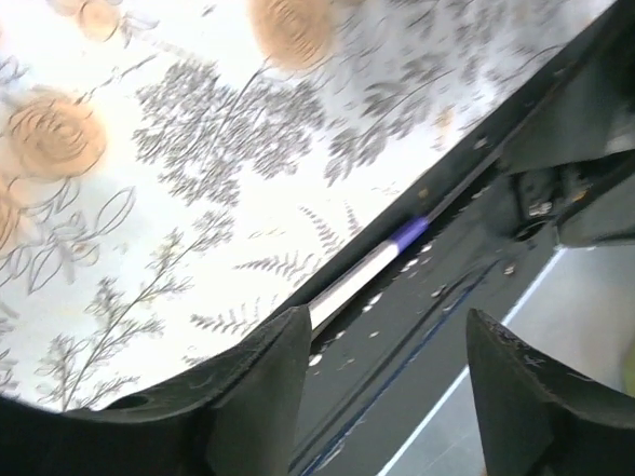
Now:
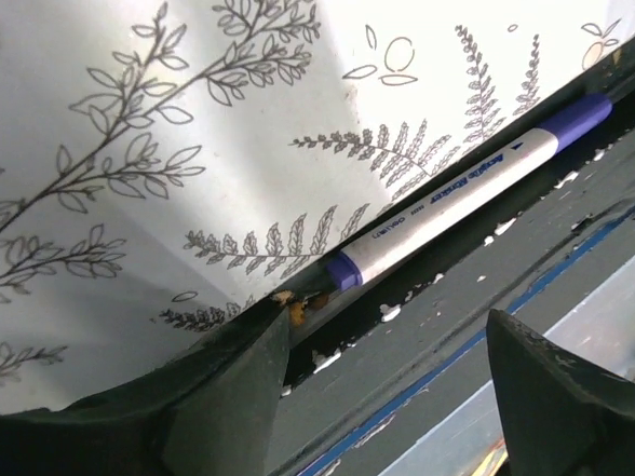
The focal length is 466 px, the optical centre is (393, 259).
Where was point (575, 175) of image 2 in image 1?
[414, 262]
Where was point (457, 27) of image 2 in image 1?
[298, 207]
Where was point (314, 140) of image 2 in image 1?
[242, 266]
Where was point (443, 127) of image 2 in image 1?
[308, 250]
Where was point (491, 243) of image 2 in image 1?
[369, 310]
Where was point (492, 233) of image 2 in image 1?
[368, 304]
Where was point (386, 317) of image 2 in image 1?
[311, 363]
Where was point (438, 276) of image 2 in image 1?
[340, 334]
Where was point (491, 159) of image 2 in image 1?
[362, 260]
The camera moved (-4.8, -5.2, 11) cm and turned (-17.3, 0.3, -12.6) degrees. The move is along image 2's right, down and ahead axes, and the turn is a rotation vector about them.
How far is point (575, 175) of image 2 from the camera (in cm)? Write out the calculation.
Same point in image 1: (414, 262)
Lens distortion: small
Without the rotation = (414, 262) rotated by (17.3, -0.3, 12.6) degrees = (427, 123)
Disparity in x = 427 - 575 = -148 px
Pixels from centre = 427 - 393 = 34 px
Depth = (focal length · move right - pixels from centre · move ahead) / disparity = (466 · (-4.8) - 34 · 11) / (-148) = (-2236.8 - 374) / (-148) = -2610.8 / (-148) = 17.6 cm
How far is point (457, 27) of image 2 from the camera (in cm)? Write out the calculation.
Same point in image 1: (298, 207)
Lens distortion: small
Without the rotation = (298, 207) rotated by (17.3, -0.3, 12.6) degrees = (318, 33)
Disparity in x = 318 - 457 = -139 px
Pixels from centre = 318 - 393 = -75 px
Depth = (focal length · move right - pixels from centre · move ahead) / disparity = (466 · (-4.8) - (-75) · 11) / (-139) = (-2236.8 - (-825)) / (-139) = -1411.8 / (-139) = 10.2 cm
